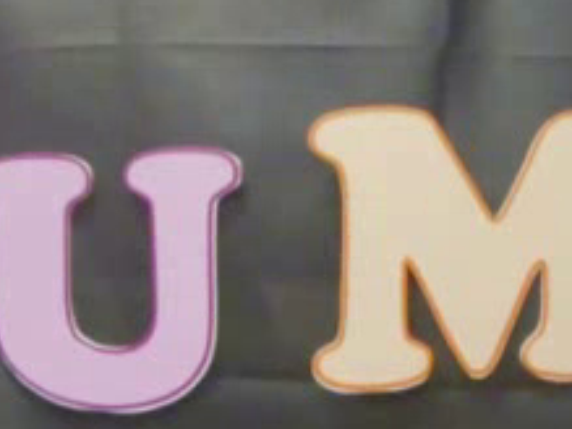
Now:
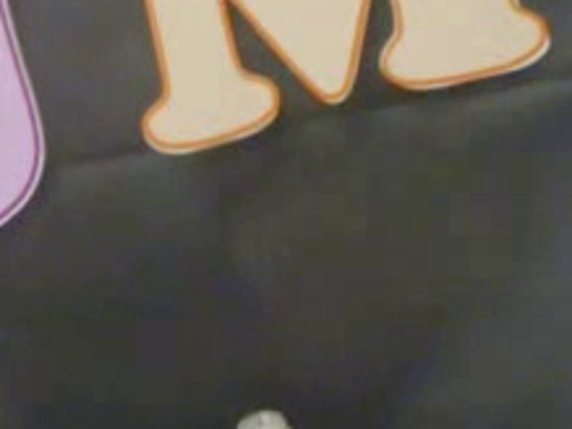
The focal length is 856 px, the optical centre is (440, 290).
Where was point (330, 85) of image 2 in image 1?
[476, 362]
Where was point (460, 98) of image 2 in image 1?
out of view
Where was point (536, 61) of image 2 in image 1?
out of view
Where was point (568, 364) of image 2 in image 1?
out of view
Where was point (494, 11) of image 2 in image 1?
out of view
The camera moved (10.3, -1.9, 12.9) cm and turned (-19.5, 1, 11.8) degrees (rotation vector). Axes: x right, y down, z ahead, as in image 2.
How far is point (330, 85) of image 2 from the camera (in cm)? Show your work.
In image 1: (476, 362)
Lens distortion: too large to triangulate
Depth by eye: about 72.9 cm
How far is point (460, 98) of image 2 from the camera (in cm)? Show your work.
In image 1: out of view, so can't triangulate
Depth by eye: about 73.8 cm
